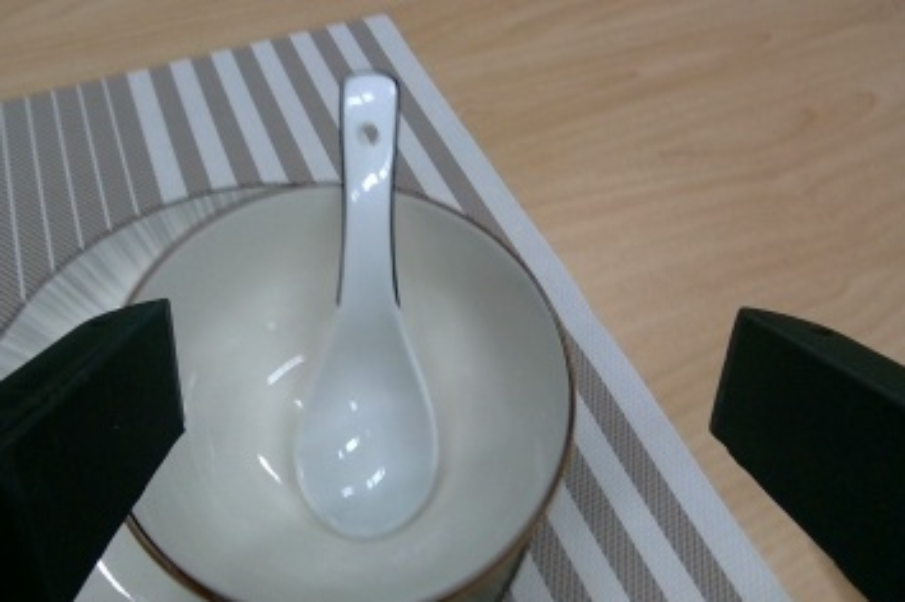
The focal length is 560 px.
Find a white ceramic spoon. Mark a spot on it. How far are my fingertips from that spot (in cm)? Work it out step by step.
Where the fingertips would meet: at (442, 343), depth ≈ 11.4 cm
White ceramic spoon: at (365, 429), depth ≈ 16.9 cm
Forward = object depth − fingertip depth = 16.9 − 11.4 = 5.5 cm
Right of the fingertips ≈ -1.9 cm
Down from the fingertips ≈ 3.0 cm
Total distance = √(forward² + right² + down²) = √(5.5² + (-1.9)² + 3.0²) = 6.5 cm
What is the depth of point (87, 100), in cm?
28.5
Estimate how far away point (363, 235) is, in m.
0.161
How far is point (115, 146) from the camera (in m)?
0.270
